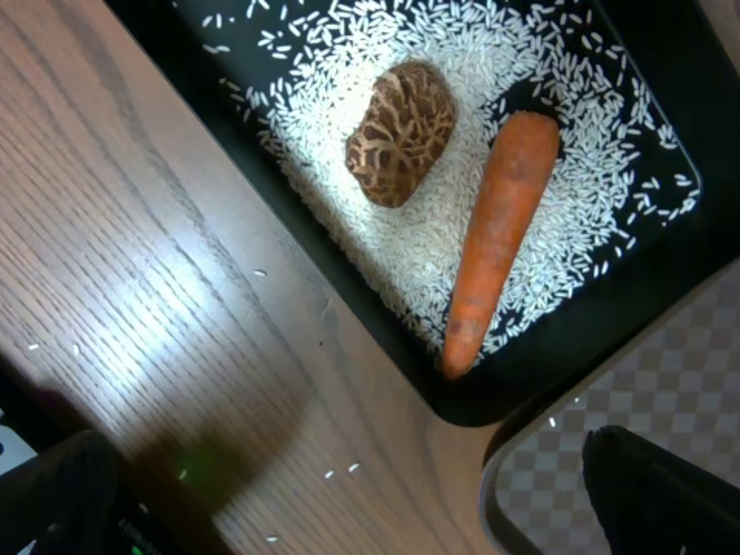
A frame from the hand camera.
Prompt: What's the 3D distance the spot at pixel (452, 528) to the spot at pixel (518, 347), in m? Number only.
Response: 0.12

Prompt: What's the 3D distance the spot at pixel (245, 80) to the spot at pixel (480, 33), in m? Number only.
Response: 0.11

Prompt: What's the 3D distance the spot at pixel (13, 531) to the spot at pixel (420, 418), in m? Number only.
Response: 0.23

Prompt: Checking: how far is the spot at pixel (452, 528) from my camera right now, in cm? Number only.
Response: 30

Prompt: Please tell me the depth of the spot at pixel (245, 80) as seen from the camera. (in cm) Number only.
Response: 24

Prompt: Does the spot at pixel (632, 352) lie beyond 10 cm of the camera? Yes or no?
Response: Yes.

